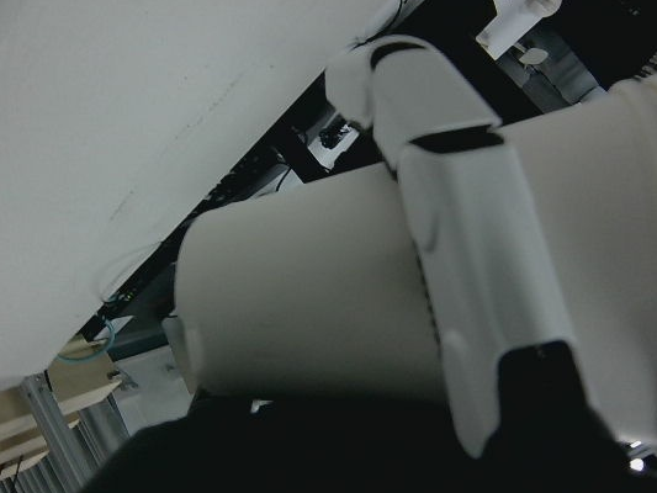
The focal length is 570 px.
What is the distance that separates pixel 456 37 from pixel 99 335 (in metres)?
0.80

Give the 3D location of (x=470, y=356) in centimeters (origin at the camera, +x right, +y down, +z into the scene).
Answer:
(2.0, 1.6, 8.2)

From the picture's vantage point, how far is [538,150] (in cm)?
10.1

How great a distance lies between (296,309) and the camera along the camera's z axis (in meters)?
0.11

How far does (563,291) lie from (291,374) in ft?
0.17

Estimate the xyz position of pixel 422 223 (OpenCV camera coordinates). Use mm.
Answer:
(15, -4, 91)

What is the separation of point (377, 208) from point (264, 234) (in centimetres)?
2.4

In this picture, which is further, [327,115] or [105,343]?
[105,343]

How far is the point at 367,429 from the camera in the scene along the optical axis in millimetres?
102

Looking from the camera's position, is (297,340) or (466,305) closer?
(466,305)

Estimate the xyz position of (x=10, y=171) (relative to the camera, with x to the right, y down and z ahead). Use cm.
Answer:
(-28.8, -6.8, 50.6)

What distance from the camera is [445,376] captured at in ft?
0.30

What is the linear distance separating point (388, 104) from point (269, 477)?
6.8 cm

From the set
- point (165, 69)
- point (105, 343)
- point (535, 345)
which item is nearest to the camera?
point (535, 345)

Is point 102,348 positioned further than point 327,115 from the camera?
Yes

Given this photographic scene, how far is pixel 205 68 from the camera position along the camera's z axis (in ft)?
1.80

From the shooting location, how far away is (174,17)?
47.1cm

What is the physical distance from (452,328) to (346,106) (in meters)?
0.06

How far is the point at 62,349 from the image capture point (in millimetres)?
1015

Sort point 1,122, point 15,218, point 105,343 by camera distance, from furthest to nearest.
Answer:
point 105,343, point 15,218, point 1,122

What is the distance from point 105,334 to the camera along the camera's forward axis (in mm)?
1061

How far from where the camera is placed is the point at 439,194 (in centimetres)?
8.6
